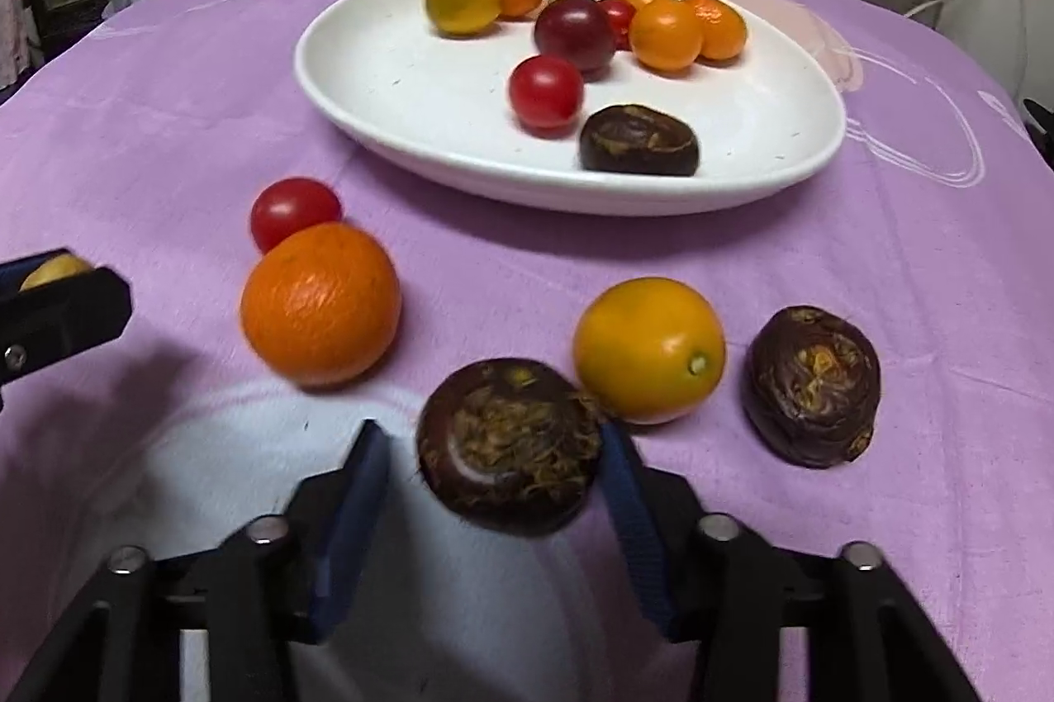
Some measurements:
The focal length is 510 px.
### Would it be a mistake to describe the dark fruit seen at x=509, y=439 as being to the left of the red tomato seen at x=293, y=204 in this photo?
yes

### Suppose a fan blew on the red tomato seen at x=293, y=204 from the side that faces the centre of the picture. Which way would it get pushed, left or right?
left

